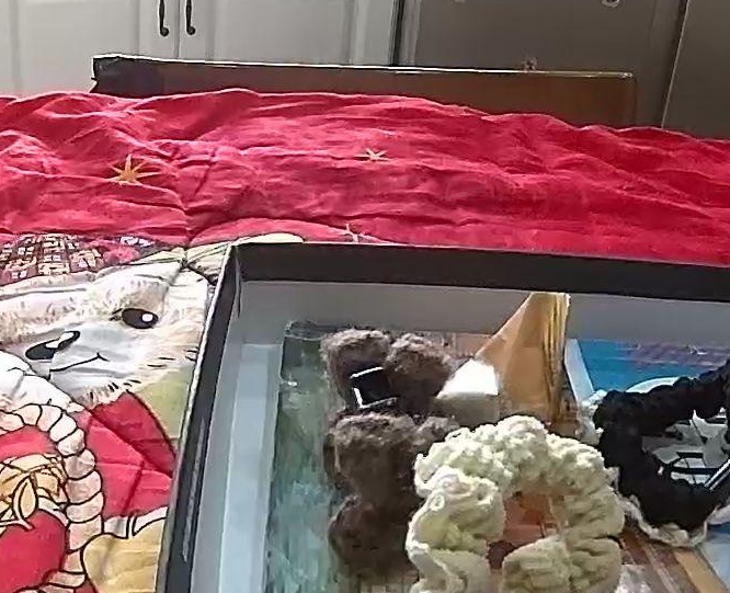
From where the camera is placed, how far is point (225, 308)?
25.8cm

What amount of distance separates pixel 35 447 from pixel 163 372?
5.5 centimetres

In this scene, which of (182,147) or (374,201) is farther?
(182,147)

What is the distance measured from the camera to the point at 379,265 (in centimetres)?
28.4

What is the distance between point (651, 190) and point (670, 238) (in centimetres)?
6.9

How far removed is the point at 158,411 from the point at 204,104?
0.299 m

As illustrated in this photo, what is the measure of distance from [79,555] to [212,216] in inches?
8.46

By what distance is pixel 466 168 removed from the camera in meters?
0.440

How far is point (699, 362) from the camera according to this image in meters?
0.288

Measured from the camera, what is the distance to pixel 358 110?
51.8cm

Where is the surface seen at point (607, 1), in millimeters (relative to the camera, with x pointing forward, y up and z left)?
(1273, 509, -391)

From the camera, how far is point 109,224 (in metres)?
0.376

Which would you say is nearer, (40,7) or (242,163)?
(242,163)

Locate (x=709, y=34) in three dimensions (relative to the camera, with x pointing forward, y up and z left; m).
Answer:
(1.287, 0.477, -0.582)

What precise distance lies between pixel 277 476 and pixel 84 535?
0.057 meters

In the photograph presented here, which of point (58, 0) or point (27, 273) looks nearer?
point (27, 273)

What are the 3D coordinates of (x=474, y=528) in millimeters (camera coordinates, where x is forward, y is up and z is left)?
(151, -44, -21)

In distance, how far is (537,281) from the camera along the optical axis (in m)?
0.290

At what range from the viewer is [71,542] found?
205mm

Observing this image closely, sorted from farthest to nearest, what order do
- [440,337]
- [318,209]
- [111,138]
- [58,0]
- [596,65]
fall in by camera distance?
[58,0] → [596,65] → [111,138] → [318,209] → [440,337]

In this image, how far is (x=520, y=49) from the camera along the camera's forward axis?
132.4 centimetres

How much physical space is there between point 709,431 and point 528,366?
2.69 inches

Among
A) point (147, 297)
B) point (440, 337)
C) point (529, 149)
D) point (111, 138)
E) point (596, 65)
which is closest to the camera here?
point (440, 337)
